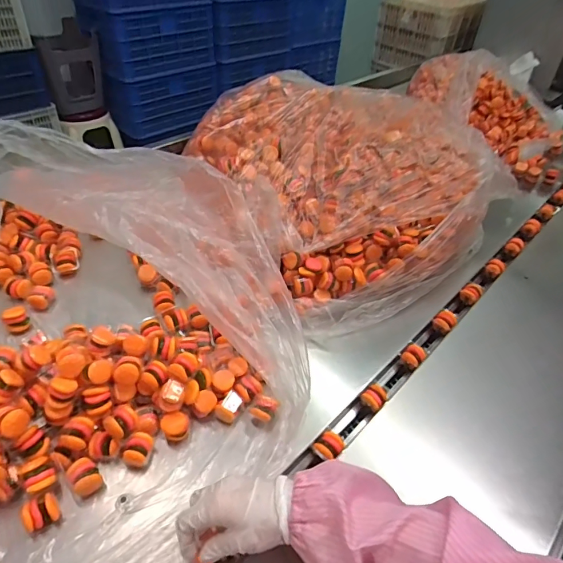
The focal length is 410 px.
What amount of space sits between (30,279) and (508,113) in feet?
4.072

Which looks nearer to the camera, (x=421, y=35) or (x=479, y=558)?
(x=479, y=558)

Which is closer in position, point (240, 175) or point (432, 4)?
point (240, 175)

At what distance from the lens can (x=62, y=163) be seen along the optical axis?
65.2cm

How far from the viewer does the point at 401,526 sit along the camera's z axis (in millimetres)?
348

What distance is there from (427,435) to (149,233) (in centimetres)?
56.8

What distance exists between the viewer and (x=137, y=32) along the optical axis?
74.44 inches

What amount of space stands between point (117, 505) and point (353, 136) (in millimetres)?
669

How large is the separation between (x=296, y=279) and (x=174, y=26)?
6.295 feet

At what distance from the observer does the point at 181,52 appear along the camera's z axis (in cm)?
209.9

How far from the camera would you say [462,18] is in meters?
1.576

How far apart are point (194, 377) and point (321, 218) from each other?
13.04 inches

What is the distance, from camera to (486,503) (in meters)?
0.652

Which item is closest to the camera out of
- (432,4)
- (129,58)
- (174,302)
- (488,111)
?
(174,302)

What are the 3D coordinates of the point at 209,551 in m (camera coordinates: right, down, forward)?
(-0.068, 0.254, 0.387)

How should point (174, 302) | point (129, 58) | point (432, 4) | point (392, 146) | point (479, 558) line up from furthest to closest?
point (129, 58) → point (432, 4) → point (392, 146) → point (174, 302) → point (479, 558)

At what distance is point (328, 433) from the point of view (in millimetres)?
522

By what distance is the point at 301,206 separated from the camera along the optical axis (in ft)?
2.331

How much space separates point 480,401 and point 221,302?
440 millimetres

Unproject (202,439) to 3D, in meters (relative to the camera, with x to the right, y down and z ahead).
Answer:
(-0.100, 0.199, 0.516)

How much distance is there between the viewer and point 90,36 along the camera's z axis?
1.944 meters

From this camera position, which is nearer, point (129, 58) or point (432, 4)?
point (432, 4)

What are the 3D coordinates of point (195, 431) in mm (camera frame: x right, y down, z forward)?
(-110, 191, 525)
